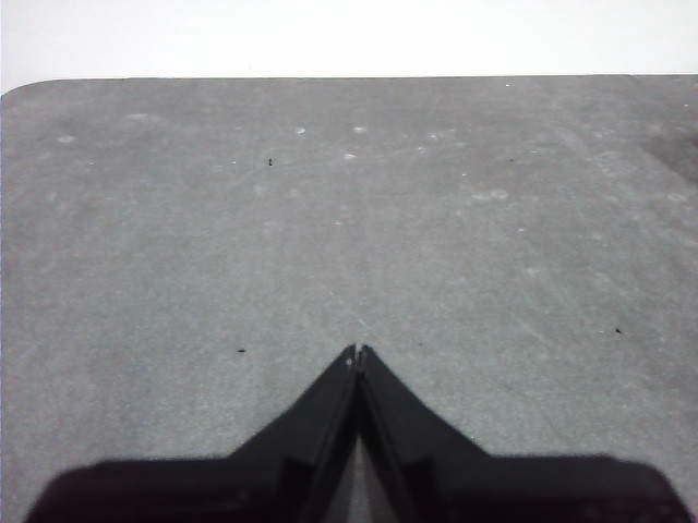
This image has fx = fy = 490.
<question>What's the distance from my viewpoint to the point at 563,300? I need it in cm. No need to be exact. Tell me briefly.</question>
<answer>Relative to the camera, the point at 563,300 sits at a depth of 31 cm.</answer>
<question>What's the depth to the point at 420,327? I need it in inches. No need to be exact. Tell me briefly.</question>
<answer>The point at 420,327 is at a depth of 11 in.</answer>
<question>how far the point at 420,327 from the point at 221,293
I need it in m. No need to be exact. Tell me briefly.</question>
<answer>Going straight from the point at 420,327 to the point at 221,293 covers 0.13 m.</answer>
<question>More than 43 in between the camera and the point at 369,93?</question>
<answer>No</answer>
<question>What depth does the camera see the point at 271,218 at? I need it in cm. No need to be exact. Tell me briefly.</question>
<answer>The depth of the point at 271,218 is 38 cm.</answer>
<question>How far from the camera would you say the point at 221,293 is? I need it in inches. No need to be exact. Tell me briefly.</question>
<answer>Seen from the camera, the point at 221,293 lies at a depth of 12 in.</answer>
